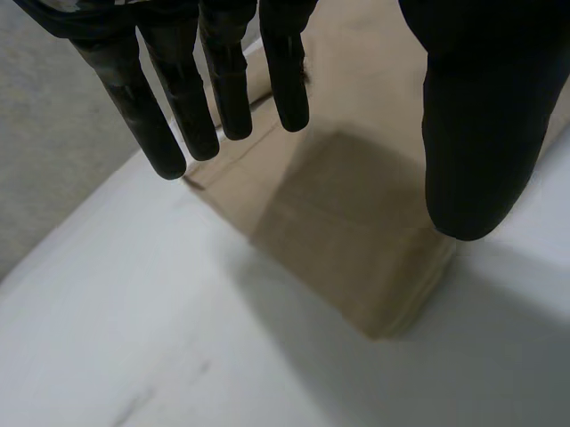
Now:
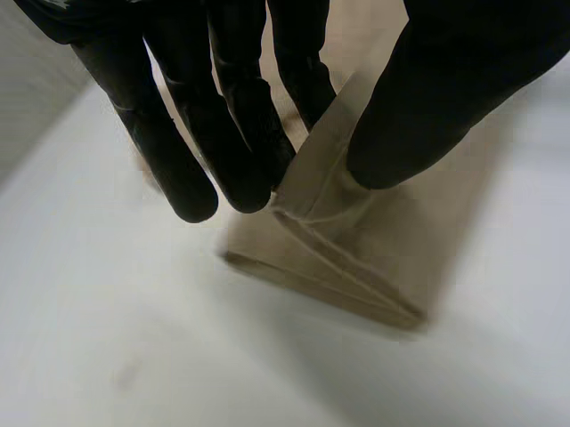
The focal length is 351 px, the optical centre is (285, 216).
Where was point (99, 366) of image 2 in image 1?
[107, 384]
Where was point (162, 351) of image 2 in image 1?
[177, 394]
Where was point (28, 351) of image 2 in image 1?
[64, 334]
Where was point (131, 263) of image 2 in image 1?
[187, 255]
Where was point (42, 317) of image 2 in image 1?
[90, 298]
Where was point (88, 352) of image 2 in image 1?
[106, 358]
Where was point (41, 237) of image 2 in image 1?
[126, 213]
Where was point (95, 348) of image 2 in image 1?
[114, 355]
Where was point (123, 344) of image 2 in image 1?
[141, 362]
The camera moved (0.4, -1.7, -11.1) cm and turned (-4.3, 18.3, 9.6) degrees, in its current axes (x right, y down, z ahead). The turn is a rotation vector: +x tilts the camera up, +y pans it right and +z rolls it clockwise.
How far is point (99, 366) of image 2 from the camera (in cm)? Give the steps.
Same point in image 1: (107, 384)
Lens distortion: small
With the camera's turn undone = (107, 384) rotated by (4.3, -18.3, -9.6) degrees = (-16, 430)
Disparity in x = -16 - 99 = -115 px
Pixels from centre = -16 - 285 = -301 px
Depth = (focal length · move right - pixels from centre · move ahead) / disparity = (351 · 0.4 - (-301) · (-11.1)) / (-115) = (140.4 - 3341.1) / (-115) = -3200.7 / (-115) = 27.8 cm
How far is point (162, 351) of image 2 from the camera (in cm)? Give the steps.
Same point in image 1: (177, 394)
Lens distortion: small
With the camera's turn undone = (177, 394) rotated by (4.3, -18.3, -9.6) degrees = (79, 413)
Disparity in x = 79 - 162 = -83 px
Pixels from centre = 79 - 285 = -206 px
Depth = (focal length · move right - pixels from centre · move ahead) / disparity = (351 · 0.4 - (-206) · (-11.1)) / (-83) = (140.4 - 2286.6) / (-83) = -2146.2 / (-83) = 25.9 cm
